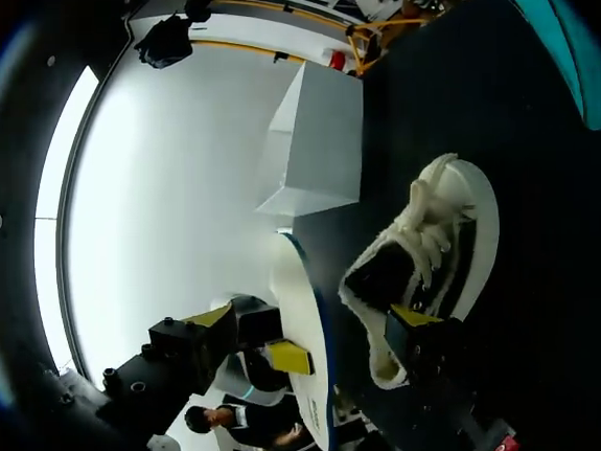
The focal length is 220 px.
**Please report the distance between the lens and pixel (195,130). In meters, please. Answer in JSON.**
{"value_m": 1.363}

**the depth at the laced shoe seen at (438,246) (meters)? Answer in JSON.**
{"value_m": 0.149}

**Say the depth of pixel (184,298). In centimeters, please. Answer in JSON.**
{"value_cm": 130.6}

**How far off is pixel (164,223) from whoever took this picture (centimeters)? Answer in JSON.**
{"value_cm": 130.4}

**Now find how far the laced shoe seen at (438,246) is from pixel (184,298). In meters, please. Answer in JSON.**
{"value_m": 1.546}

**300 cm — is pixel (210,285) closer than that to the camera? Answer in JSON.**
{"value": true}

